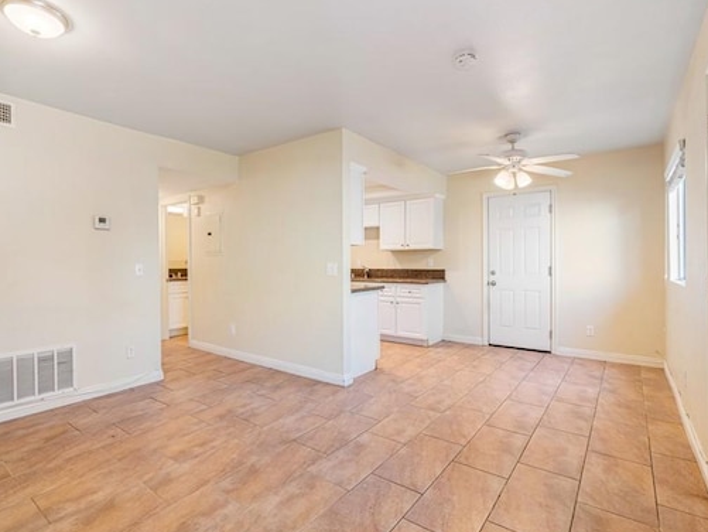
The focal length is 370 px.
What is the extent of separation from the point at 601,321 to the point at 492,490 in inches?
137

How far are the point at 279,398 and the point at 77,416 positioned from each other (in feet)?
5.23

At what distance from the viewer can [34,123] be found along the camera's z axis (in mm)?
2934

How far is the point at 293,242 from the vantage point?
4070mm

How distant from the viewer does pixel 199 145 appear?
4117 mm

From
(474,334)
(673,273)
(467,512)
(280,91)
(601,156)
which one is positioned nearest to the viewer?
(467,512)

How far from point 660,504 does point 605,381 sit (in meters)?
2.15

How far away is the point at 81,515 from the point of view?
1.76 metres

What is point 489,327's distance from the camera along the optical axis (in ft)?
17.7

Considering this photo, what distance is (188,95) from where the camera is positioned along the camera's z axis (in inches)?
113

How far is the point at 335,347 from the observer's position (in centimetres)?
376

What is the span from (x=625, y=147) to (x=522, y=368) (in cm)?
279

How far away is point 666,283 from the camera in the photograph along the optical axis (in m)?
4.13

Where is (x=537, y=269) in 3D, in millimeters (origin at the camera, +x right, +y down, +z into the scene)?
(2398, 46, 5037)

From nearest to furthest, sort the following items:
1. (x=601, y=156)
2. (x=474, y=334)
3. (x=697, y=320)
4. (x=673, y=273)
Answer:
(x=697, y=320) → (x=673, y=273) → (x=601, y=156) → (x=474, y=334)

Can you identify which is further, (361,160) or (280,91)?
(361,160)

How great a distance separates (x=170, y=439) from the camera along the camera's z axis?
101 inches

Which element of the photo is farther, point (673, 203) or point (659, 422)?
point (673, 203)

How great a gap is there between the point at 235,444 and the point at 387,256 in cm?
422

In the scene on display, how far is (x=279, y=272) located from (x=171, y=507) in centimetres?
261

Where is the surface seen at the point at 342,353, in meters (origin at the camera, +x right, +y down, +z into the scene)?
(-0.12, 0.86, 3.70)

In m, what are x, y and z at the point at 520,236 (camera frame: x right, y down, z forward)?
(2.23, -0.39, 5.14)

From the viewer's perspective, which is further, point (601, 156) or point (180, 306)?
point (180, 306)
